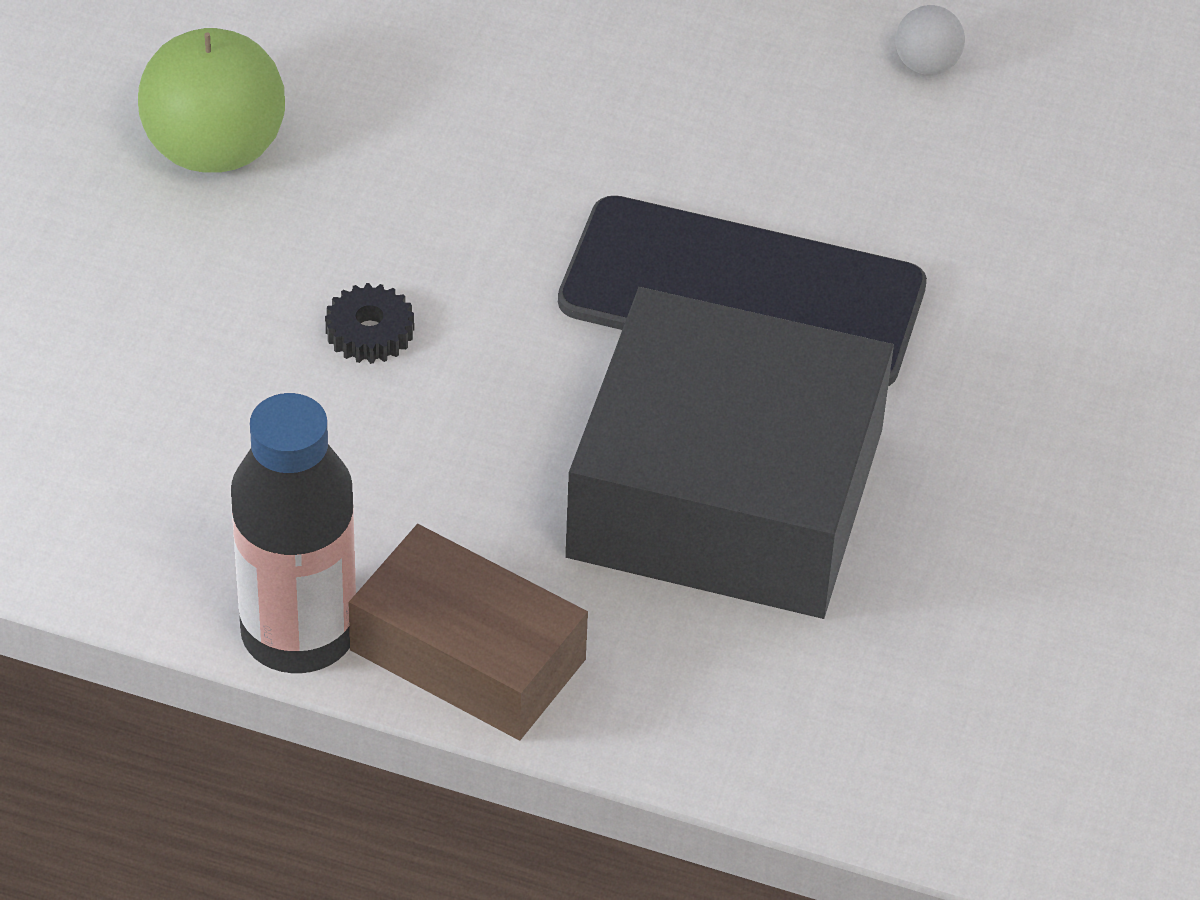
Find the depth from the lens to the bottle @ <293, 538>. 4.8 ft.
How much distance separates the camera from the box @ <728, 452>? 5.0 ft.
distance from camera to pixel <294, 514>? 4.7 ft.
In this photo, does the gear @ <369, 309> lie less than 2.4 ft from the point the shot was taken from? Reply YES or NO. NO.
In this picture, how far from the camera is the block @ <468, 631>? 4.9 ft.
